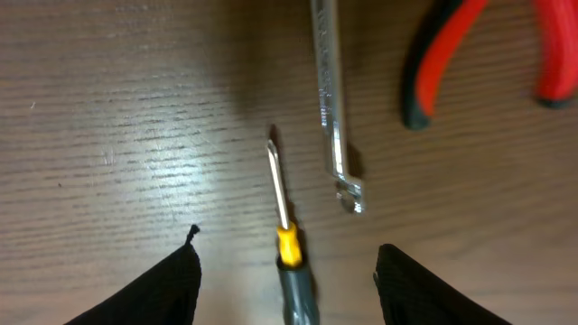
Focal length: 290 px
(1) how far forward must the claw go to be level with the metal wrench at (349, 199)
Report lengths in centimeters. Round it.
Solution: 6 cm
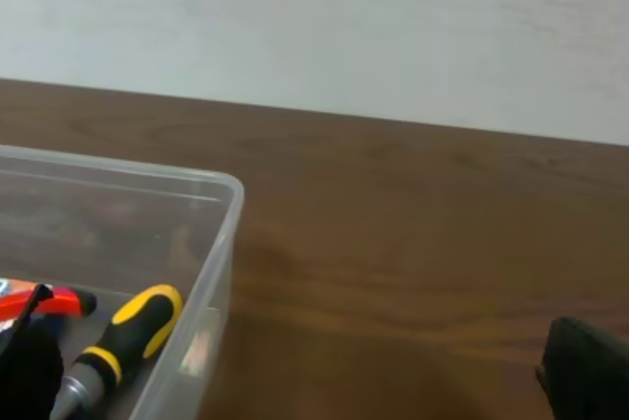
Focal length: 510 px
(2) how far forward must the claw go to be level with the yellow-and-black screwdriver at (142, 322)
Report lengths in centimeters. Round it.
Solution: 15 cm
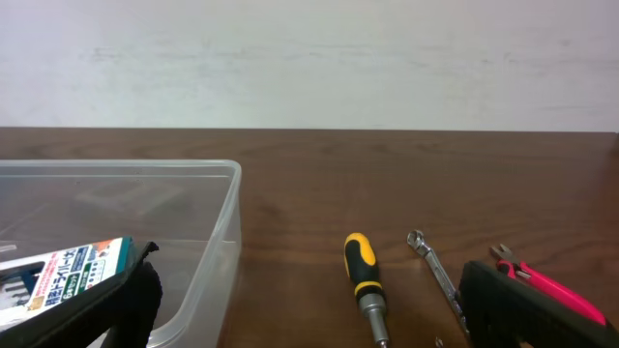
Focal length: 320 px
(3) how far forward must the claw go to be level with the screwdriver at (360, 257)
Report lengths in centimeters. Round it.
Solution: 16 cm
